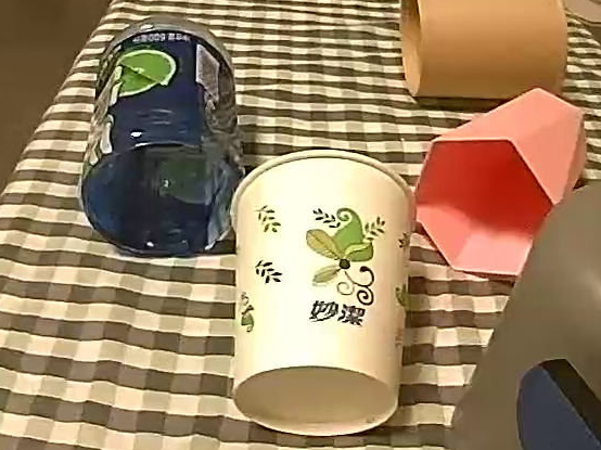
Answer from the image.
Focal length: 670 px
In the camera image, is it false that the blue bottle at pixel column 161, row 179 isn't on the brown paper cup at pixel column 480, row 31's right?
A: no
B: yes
A
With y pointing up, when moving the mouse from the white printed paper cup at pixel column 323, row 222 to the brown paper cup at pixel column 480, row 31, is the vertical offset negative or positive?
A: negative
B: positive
B
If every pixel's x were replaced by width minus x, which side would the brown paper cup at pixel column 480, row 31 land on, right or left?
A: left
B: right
A
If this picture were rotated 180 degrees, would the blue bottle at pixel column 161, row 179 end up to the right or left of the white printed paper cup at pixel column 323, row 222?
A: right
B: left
A
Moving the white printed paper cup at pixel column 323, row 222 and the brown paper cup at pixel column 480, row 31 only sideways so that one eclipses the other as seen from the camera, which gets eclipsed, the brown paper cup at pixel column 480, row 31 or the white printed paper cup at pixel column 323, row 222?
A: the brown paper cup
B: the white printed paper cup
A
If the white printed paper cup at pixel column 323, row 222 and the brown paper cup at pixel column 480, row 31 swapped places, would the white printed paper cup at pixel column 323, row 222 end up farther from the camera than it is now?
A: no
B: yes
B
